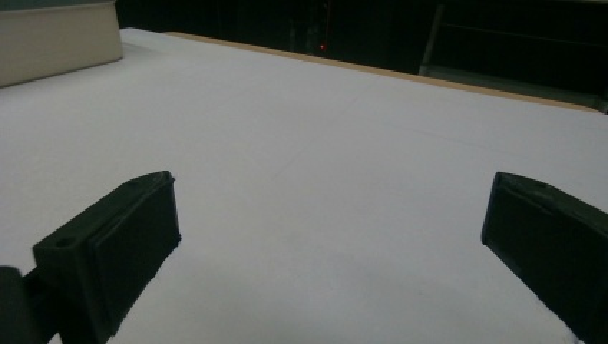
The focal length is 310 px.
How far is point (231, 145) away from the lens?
261 millimetres

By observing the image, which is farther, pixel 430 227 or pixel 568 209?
pixel 430 227

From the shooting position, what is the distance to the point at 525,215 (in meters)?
0.076

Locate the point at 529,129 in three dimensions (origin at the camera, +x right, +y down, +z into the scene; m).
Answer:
(0.228, -0.042, 0.312)

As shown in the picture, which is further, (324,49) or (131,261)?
(324,49)

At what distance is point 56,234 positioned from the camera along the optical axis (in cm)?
5.7

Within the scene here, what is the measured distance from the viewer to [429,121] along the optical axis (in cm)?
31.8

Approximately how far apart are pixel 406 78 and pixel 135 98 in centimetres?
37.7

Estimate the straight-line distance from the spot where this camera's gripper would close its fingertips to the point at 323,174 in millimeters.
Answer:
120

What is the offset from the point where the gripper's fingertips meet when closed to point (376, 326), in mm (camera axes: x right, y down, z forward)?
(24, 63, 27)

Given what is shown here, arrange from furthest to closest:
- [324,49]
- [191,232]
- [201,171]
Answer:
[324,49], [201,171], [191,232]

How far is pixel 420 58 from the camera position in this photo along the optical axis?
61.93 inches

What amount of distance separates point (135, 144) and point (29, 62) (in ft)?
0.729

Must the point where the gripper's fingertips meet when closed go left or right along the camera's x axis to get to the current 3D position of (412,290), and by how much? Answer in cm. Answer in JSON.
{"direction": "right", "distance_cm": 4.6}

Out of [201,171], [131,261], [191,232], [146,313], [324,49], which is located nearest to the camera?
[131,261]

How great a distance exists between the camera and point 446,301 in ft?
0.496

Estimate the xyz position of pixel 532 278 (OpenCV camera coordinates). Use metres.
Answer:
(0.056, 0.026, 0.075)

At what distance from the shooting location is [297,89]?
375 millimetres

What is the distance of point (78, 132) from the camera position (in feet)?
0.883

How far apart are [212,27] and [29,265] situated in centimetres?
159.9

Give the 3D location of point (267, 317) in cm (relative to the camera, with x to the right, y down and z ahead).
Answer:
(-1.6, 6.6, 14.0)

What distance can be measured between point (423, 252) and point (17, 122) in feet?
1.160

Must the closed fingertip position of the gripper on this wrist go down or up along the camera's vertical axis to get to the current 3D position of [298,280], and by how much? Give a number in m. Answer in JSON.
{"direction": "down", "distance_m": 0.048}

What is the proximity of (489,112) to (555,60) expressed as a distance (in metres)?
1.430

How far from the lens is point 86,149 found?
0.247 metres

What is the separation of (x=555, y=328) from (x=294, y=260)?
0.412ft

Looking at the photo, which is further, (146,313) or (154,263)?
(146,313)
